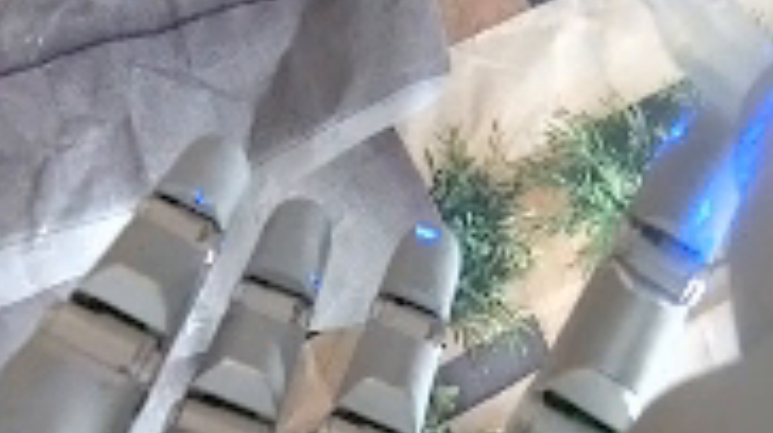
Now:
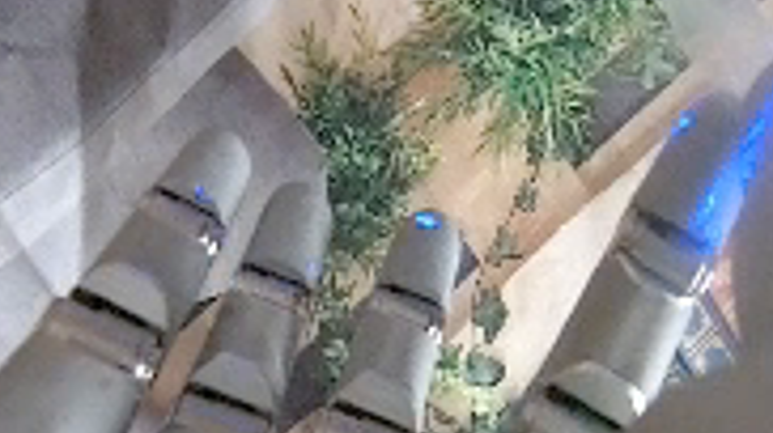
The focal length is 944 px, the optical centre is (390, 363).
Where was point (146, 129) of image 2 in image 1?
[300, 176]
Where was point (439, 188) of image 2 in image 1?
[533, 287]
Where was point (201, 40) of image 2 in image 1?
[364, 115]
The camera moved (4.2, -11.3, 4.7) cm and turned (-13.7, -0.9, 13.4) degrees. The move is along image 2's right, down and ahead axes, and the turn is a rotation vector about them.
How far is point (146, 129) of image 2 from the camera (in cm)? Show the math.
Match in image 1: (300, 176)
Lens distortion: small, but non-square pixels can throw off triangulation
Depth: about 49.9 cm
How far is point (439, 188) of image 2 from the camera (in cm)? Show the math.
Match in image 1: (533, 287)
Lens distortion: small, but non-square pixels can throw off triangulation
Depth: about 50.7 cm
